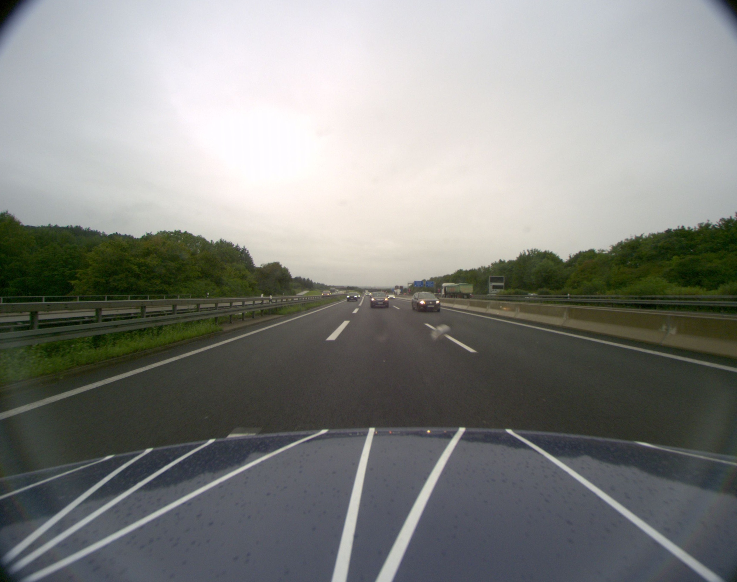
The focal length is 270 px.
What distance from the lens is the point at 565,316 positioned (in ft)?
33.7

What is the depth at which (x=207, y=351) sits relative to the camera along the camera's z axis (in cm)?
826

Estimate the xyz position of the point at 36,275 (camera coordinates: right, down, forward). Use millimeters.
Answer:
(-67827, -3105, 55601)

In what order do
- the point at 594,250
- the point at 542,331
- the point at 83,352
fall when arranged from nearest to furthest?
the point at 83,352 → the point at 542,331 → the point at 594,250

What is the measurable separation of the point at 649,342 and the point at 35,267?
8824 cm

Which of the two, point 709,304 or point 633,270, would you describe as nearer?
point 709,304

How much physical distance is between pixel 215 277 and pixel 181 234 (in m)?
47.5

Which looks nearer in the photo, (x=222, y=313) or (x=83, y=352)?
(x=83, y=352)

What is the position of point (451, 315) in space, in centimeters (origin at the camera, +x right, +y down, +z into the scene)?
(545, 163, 1741)

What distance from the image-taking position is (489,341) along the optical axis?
28.3 feet

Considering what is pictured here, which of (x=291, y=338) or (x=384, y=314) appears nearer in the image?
(x=291, y=338)

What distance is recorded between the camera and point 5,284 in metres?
56.4

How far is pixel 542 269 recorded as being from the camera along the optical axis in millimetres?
64949

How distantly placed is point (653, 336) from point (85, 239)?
114831 millimetres

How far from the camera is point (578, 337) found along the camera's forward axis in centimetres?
868

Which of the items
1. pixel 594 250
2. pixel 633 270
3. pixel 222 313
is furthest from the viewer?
pixel 594 250

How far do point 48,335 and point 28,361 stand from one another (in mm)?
1292

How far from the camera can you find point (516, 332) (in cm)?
989

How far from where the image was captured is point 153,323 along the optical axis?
850cm

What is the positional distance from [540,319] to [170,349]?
14255 mm

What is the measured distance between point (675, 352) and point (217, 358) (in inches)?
454

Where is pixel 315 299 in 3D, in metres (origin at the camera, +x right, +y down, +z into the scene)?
(-6.30, 1.04, 32.13)

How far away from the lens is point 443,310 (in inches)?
855
